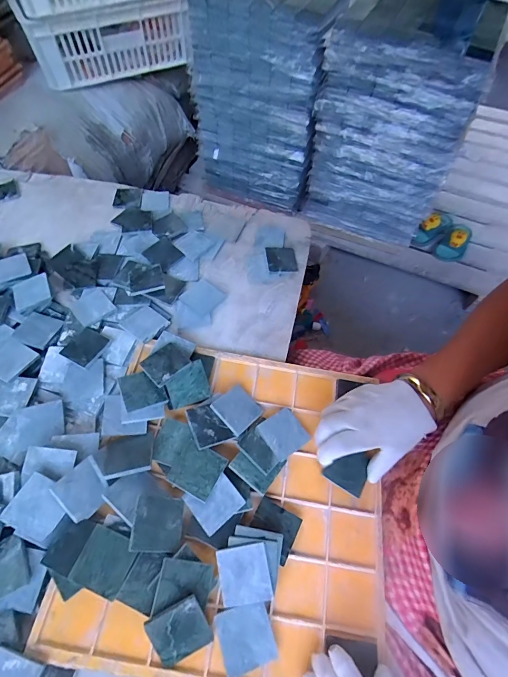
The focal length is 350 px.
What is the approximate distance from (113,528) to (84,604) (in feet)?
0.243

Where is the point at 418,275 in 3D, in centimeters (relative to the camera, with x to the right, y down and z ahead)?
(54.4, -20.9, 115.9)

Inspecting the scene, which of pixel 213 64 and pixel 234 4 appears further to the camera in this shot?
pixel 213 64

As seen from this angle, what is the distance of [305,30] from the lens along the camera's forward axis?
2.759 feet

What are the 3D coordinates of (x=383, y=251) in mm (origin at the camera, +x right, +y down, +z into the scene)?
(443, -297, 1200)

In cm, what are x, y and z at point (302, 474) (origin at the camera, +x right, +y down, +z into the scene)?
(5.6, 15.8, 41.0)

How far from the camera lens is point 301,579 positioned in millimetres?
365

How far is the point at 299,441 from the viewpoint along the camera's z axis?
1.348 ft

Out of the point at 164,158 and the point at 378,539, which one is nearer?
the point at 378,539

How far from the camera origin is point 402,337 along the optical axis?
1104 millimetres

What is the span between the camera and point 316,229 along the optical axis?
1239 millimetres

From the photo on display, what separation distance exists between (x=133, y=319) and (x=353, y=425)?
31.7 centimetres

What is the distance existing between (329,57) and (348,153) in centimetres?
24.5

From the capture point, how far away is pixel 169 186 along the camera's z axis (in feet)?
4.012

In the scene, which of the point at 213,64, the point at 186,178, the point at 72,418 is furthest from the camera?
the point at 186,178

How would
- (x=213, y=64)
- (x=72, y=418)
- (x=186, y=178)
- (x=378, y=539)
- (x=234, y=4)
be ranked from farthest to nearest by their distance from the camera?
(x=186, y=178) → (x=213, y=64) → (x=234, y=4) → (x=72, y=418) → (x=378, y=539)

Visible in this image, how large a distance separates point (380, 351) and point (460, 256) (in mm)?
430

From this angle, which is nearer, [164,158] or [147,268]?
[147,268]

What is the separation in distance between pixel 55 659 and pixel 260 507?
0.746ft

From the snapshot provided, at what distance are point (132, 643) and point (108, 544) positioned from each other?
92 mm

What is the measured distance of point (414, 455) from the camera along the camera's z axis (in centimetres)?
38.5

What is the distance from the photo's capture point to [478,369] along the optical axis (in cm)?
38.8

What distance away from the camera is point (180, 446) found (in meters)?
0.398
